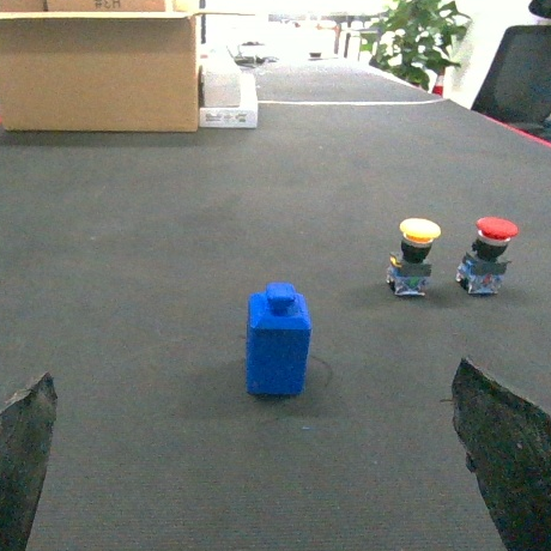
required lateral move for the blue bin at column 278, row 316: right
the yellow button at column 419, row 230 lateral offset relative to the gripper (cm; use signs: + is right): +20.5
approach-axis distance from fingertips to the blue bin at column 278, row 316 (cm): 22.6
